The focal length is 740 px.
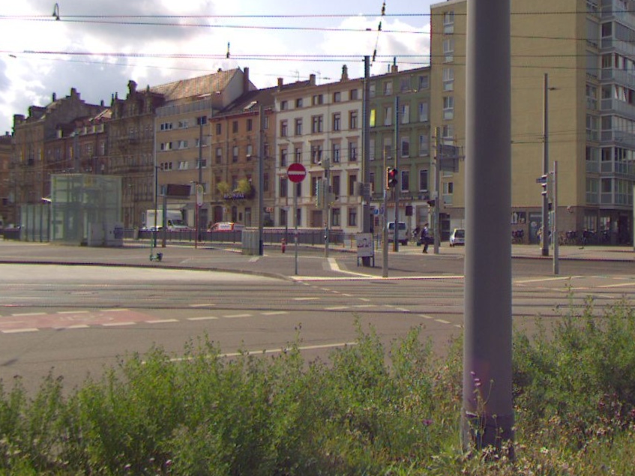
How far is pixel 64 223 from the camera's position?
4647 cm

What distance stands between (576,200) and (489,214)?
340 inches

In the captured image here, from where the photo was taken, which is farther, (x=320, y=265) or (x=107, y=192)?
(x=107, y=192)

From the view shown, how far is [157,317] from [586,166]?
59.0m

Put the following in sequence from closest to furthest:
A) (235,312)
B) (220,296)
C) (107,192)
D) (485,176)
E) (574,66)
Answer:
(235,312) < (220,296) < (107,192) < (574,66) < (485,176)

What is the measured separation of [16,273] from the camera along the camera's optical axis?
20.1m

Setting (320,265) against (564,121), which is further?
(564,121)

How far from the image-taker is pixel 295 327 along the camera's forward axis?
10677mm

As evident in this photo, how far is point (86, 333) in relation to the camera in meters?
9.99

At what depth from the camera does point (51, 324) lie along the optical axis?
10.7 metres

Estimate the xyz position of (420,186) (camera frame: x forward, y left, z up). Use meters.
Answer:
(74.30, -10.54, 5.05)

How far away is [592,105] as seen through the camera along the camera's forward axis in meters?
64.7

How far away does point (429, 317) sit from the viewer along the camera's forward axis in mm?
11913

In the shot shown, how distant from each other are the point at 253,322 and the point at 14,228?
173ft

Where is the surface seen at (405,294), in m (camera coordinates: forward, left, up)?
(15.15, -1.83, -1.11)

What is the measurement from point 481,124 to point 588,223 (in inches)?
519

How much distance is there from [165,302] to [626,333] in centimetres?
929

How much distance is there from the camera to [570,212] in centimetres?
6280

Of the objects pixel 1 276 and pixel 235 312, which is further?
pixel 1 276

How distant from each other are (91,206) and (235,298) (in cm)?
3372

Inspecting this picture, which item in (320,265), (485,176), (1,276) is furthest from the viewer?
(485,176)

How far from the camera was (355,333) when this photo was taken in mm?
10075

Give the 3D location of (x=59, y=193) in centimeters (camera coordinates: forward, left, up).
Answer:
(4665, 1597, 272)
